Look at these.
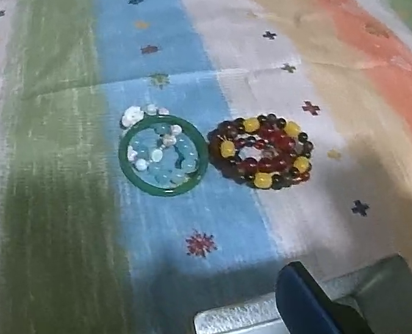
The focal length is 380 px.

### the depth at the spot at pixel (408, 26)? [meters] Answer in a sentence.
From the viewpoint of this photo, the spot at pixel (408, 26) is 0.54 metres away.

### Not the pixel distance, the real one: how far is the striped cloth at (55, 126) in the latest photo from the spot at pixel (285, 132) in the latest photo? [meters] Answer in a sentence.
A string stretched from the striped cloth at (55, 126) in the latest photo to the spot at pixel (285, 132) in the latest photo would measure 0.21 metres.

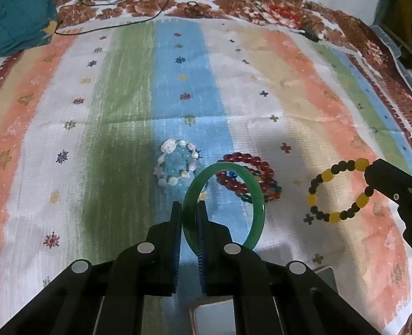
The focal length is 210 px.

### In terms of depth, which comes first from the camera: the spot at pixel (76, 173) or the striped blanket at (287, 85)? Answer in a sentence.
The spot at pixel (76, 173) and the striped blanket at (287, 85) differ in depth, and the closer of them is the spot at pixel (76, 173).

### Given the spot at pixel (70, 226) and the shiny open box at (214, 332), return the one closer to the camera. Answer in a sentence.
Out of the spot at pixel (70, 226) and the shiny open box at (214, 332), closest to the camera is the shiny open box at (214, 332).

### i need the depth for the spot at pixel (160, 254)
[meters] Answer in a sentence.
From where the picture was taken, the spot at pixel (160, 254) is about 0.08 metres away.

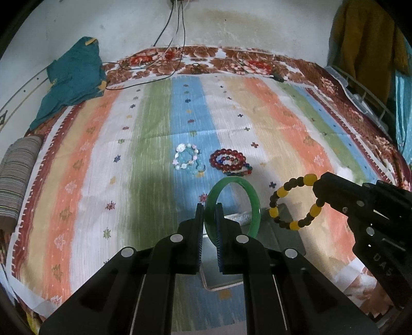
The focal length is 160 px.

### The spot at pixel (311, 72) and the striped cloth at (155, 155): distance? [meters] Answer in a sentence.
From the spot at pixel (311, 72) to the striped cloth at (155, 155) it is 1.15 metres.

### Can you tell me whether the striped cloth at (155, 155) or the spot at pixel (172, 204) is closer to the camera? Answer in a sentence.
Of the two, the striped cloth at (155, 155) and the spot at pixel (172, 204), the one nearest the camera is the spot at pixel (172, 204).

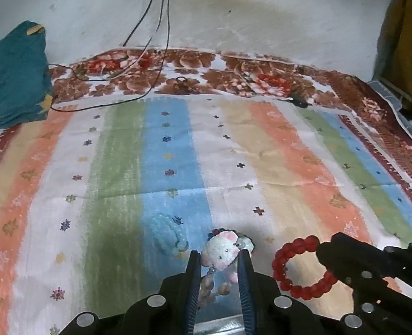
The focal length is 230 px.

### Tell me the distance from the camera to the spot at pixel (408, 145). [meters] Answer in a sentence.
From the lens, the spot at pixel (408, 145) is about 0.76 metres away.

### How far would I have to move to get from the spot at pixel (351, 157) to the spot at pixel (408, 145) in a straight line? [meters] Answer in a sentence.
The actual distance between the spot at pixel (351, 157) and the spot at pixel (408, 145) is close to 0.50 metres.

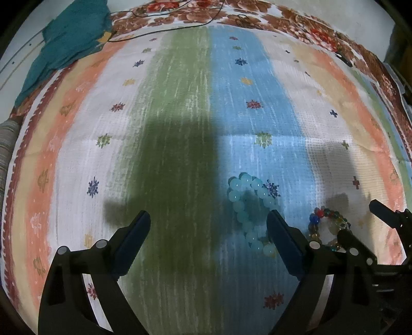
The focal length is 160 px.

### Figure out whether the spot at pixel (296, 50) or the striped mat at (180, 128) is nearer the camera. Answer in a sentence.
Of the striped mat at (180, 128) and the spot at pixel (296, 50), the one in front from the camera's view is the striped mat at (180, 128).

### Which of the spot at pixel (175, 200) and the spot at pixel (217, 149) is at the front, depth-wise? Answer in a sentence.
Of the spot at pixel (175, 200) and the spot at pixel (217, 149), the one in front from the camera's view is the spot at pixel (175, 200).

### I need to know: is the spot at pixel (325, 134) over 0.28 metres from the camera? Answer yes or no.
no

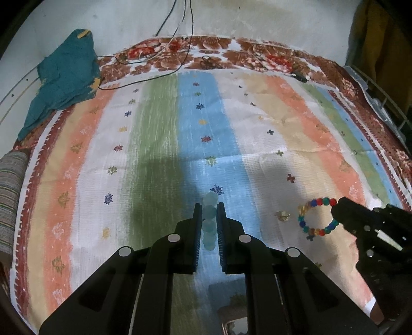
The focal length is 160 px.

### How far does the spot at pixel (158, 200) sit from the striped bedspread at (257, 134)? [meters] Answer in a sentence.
The segment joining the striped bedspread at (257, 134) and the spot at pixel (158, 200) has a length of 0.24 metres.

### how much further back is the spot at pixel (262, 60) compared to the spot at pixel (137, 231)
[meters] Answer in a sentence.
The spot at pixel (262, 60) sits deeper in the scene than the spot at pixel (137, 231), by 0.38 metres.

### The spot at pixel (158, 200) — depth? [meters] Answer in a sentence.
The z-distance from the camera to the spot at pixel (158, 200) is 0.24 metres.

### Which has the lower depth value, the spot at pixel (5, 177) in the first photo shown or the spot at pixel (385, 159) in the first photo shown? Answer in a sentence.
Out of the spot at pixel (5, 177) in the first photo shown and the spot at pixel (385, 159) in the first photo shown, closest to the camera is the spot at pixel (5, 177) in the first photo shown.

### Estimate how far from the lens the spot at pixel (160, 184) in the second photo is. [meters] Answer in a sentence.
The estimated depth of the spot at pixel (160, 184) in the second photo from the camera is 0.26 metres.

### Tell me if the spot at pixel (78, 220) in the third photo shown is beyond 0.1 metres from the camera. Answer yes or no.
yes

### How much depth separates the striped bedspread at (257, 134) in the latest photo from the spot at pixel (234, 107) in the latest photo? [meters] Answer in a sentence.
Relative to the striped bedspread at (257, 134) in the latest photo, the spot at pixel (234, 107) in the latest photo is further back by 0.05 metres.

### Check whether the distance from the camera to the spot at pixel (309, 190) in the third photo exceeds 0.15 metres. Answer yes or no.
yes

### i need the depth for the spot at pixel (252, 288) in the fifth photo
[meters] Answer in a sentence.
The spot at pixel (252, 288) in the fifth photo lies at roughly 0.11 metres from the camera.

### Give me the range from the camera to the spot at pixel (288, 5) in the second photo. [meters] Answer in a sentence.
Seen from the camera, the spot at pixel (288, 5) in the second photo lies at a depth of 0.65 metres.

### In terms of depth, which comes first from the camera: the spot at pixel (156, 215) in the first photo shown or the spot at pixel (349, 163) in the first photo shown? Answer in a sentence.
From the camera's viewpoint, the closer of the spot at pixel (156, 215) in the first photo shown and the spot at pixel (349, 163) in the first photo shown is the spot at pixel (156, 215) in the first photo shown.

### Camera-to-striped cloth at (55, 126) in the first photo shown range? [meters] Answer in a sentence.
The distance from the camera to the striped cloth at (55, 126) in the first photo shown is 0.32 metres.

